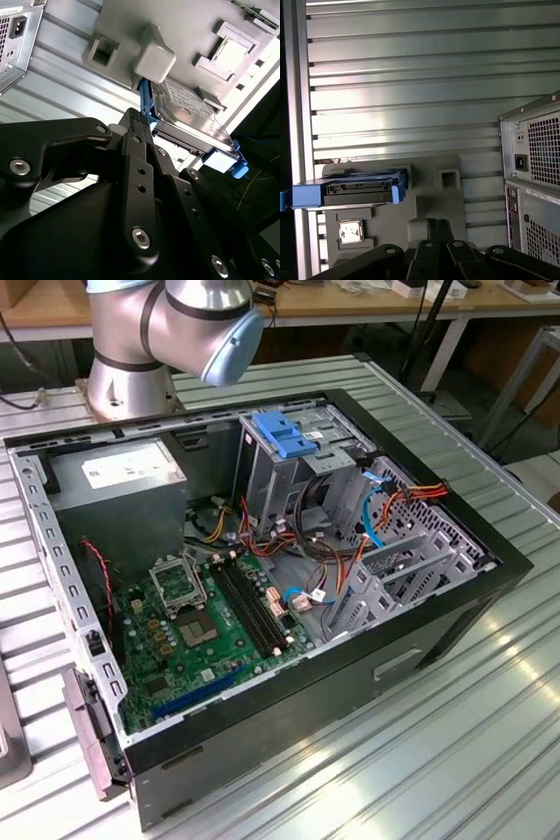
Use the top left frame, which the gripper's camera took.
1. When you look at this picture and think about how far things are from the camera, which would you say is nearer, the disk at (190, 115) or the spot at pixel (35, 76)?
disk at (190, 115)
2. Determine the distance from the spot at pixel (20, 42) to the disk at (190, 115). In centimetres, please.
24.3
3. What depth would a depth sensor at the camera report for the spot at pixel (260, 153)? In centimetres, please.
141.9
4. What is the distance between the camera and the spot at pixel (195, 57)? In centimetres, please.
33.2
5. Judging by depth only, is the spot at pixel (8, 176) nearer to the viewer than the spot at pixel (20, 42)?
yes
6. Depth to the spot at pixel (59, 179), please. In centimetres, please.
9.9
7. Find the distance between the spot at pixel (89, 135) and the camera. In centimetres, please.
10.4
